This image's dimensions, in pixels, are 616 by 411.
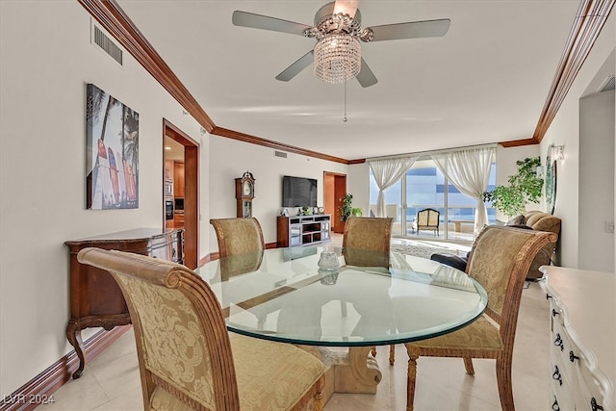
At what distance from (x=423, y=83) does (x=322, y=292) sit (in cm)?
279

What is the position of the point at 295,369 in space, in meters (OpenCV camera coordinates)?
(-0.05, 0.64, 1.11)

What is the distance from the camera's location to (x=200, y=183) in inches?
177

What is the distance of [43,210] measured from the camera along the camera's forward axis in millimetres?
1620

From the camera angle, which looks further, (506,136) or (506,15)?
(506,136)

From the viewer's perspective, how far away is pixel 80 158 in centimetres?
191

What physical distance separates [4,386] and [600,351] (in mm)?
2305

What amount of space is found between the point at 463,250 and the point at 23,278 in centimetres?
693

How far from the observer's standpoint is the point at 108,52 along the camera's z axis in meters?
2.18

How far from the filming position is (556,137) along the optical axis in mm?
4059

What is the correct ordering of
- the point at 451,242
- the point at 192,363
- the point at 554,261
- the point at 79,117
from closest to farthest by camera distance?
the point at 192,363, the point at 79,117, the point at 554,261, the point at 451,242

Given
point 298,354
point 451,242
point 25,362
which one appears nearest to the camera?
point 298,354

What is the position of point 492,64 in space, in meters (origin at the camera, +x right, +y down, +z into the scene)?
(1.82, -1.40, 2.82)

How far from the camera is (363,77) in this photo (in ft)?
7.65

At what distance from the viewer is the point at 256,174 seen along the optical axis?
238 inches

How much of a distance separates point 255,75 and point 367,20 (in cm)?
133

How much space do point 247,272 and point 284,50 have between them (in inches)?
77.8

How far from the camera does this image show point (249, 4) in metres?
2.02

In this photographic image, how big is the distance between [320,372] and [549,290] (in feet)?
2.97

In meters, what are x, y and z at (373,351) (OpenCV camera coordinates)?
(0.47, 1.05, 2.05)

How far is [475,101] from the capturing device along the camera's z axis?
384cm

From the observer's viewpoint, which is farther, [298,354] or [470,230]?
[470,230]

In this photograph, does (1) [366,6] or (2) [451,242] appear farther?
(2) [451,242]
